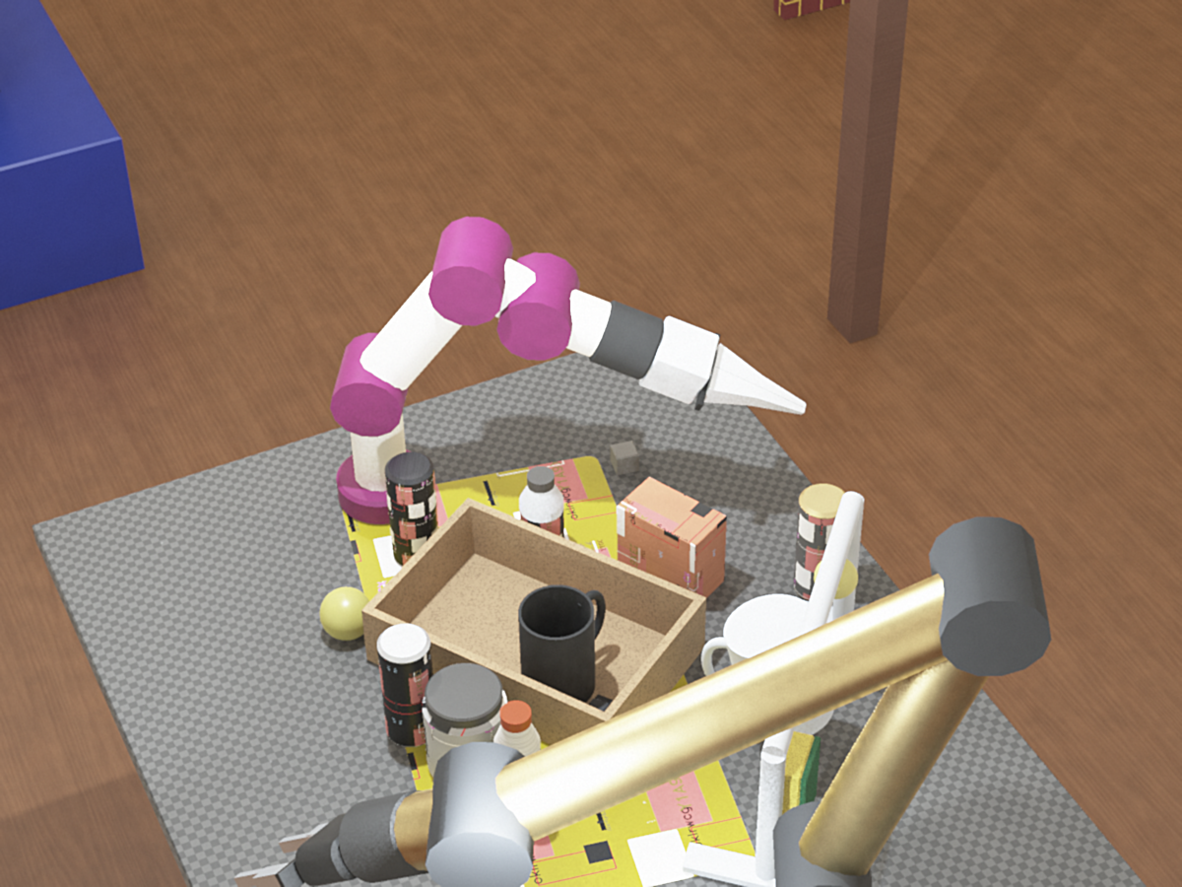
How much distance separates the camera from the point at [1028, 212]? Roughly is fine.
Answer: 4.1 m
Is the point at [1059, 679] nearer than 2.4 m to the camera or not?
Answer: no
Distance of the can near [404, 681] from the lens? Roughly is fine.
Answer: 2.3 m
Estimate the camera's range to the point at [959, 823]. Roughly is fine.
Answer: 2.2 m
